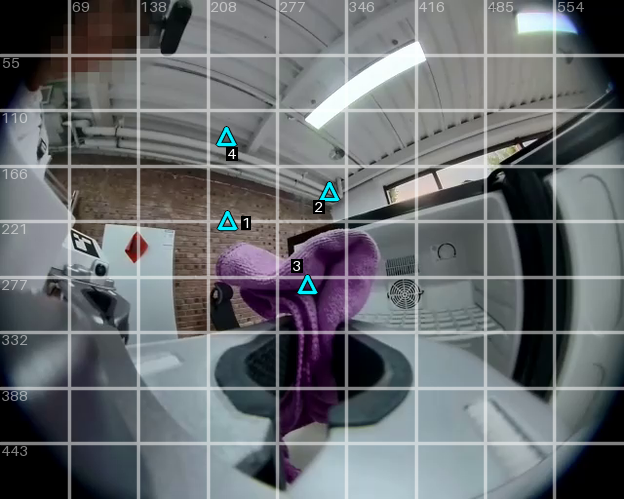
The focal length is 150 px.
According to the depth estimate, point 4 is 1.30 m from the camera.
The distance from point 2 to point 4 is 1.59 m.
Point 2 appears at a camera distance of 2.22 m.
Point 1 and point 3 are 1.72 m apart.
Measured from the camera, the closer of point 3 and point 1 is point 3.
